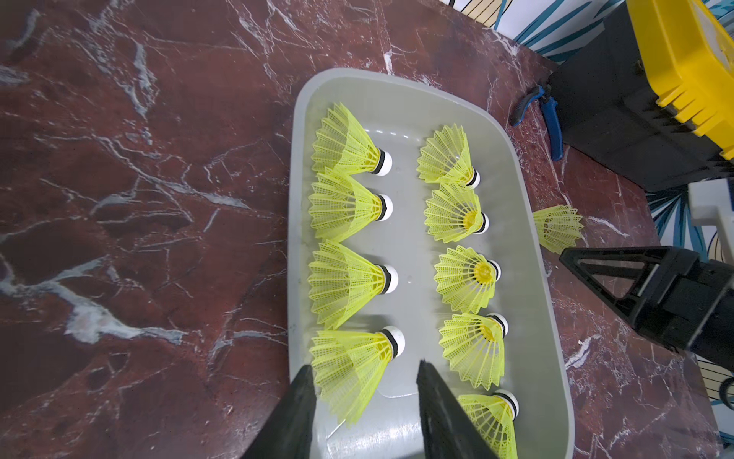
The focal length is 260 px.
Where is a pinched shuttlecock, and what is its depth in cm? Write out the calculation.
Position in the image: (353, 356)
Edges: (312, 339), (378, 382)
Size in the image = √((378 - 312)² + (382 - 339)²) = 79 px
Physical size ≈ 5.6 cm
Depth = focal length · physical size / size in the image = 260 · 5.6 / 79 = 18.4 cm
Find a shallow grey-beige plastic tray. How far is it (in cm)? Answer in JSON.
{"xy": [401, 109], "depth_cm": 27.7}
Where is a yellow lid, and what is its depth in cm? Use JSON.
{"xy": [666, 35], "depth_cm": 33.9}
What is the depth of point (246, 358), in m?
0.200
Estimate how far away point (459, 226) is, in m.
0.283
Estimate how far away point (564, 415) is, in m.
0.239
